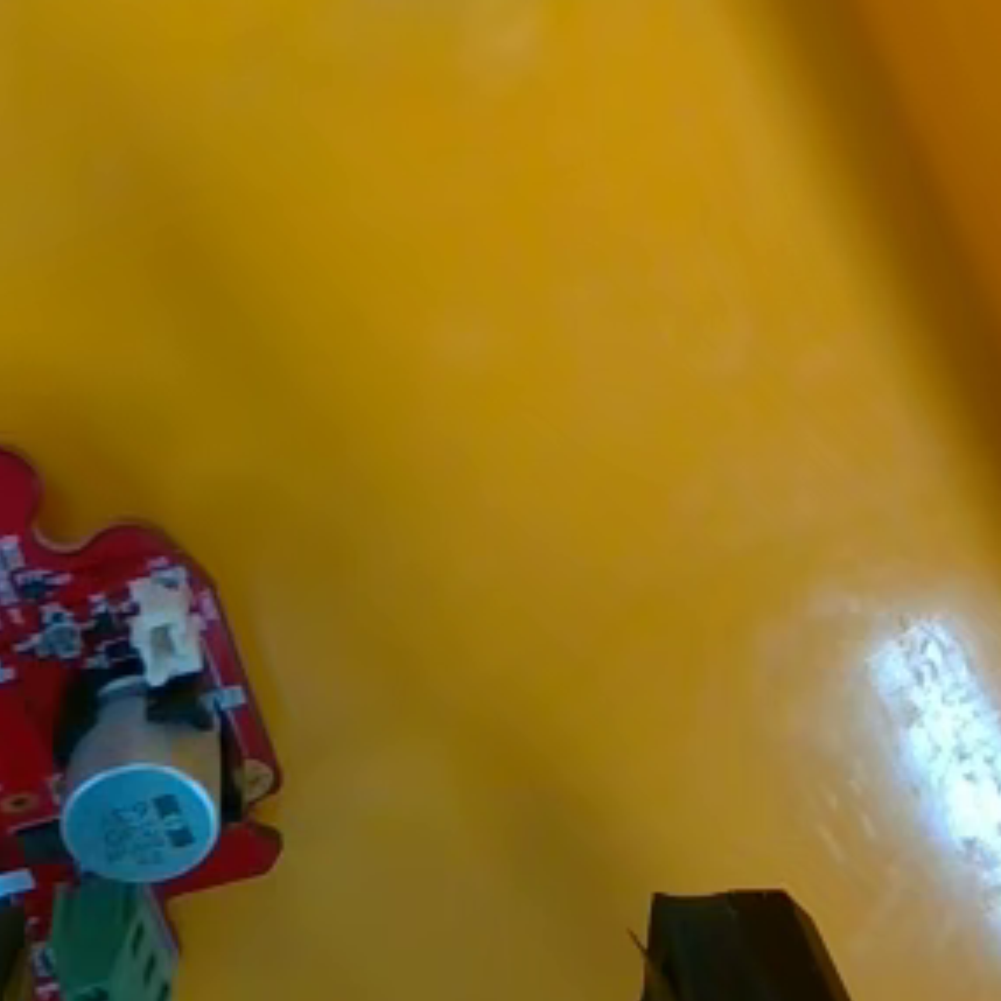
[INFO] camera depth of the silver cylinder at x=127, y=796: 137 mm
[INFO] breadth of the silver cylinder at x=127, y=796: 15 mm
